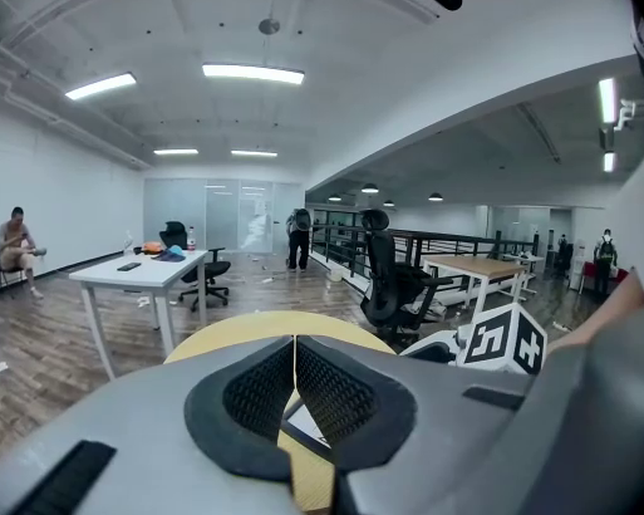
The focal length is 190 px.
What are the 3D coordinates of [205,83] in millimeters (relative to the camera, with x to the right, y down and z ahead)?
(-2085, -3278, 2290)

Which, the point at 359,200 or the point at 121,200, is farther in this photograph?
the point at 359,200

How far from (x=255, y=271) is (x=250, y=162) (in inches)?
141.91

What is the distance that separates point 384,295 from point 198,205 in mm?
5664

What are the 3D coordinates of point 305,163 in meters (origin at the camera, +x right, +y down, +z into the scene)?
(-0.473, -3.021, 5.669)

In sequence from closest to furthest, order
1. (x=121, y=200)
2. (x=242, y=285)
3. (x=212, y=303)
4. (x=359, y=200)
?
1. (x=212, y=303)
2. (x=242, y=285)
3. (x=121, y=200)
4. (x=359, y=200)

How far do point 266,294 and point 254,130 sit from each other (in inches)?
183.20

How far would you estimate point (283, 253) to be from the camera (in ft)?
19.605

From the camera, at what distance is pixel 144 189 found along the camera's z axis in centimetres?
408.3

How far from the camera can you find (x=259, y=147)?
5299 millimetres

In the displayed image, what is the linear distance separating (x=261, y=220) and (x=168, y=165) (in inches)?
136.57

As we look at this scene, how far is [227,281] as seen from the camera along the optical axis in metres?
2.924

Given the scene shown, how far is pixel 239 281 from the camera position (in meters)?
2.983

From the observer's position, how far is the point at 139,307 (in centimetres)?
161.7

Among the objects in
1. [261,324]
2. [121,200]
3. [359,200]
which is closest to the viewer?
[261,324]

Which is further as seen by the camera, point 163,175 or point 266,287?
point 163,175

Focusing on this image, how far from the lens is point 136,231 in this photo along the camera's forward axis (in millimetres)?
4024

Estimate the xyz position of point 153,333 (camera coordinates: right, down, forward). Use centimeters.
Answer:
(-152.4, 75.0, 129.9)

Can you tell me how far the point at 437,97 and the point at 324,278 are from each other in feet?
10.691

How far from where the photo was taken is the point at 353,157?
124.09 inches

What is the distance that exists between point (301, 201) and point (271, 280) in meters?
3.426

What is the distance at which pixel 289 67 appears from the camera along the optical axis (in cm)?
221.6

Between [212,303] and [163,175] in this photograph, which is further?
[163,175]
